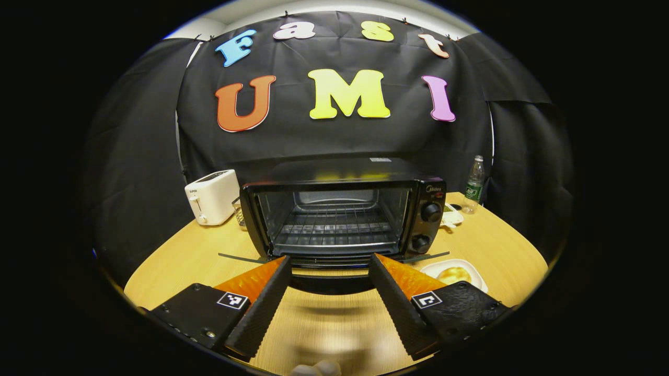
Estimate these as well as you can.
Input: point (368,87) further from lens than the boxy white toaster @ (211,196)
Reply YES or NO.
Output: YES
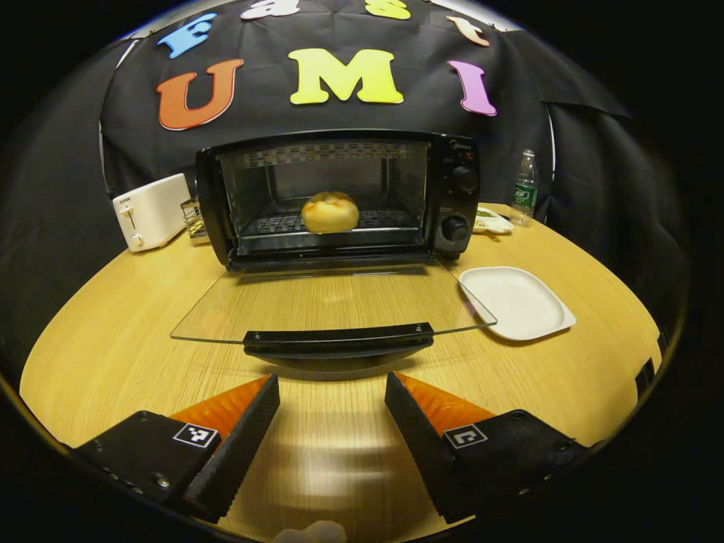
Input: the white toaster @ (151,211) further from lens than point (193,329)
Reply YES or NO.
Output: YES
